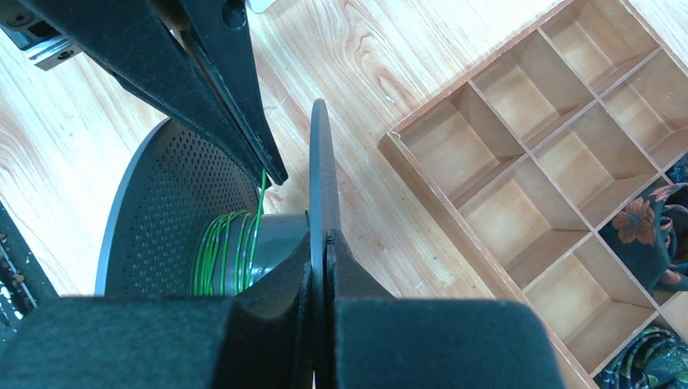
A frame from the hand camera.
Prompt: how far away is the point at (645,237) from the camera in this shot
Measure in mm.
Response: 267 mm

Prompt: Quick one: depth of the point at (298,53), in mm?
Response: 346 mm

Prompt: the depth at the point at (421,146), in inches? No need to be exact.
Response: 13 in

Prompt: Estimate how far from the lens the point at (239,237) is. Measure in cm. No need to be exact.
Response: 17 cm

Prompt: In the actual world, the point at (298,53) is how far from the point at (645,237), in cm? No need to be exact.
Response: 34 cm

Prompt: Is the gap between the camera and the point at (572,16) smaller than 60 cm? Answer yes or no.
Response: Yes

